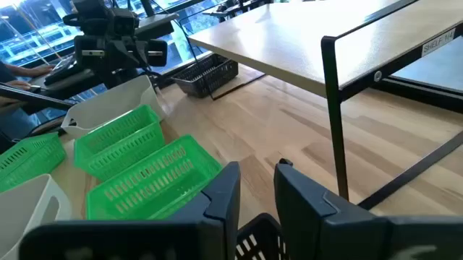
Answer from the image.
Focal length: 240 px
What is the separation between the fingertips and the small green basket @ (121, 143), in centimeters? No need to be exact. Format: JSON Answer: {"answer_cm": 34}
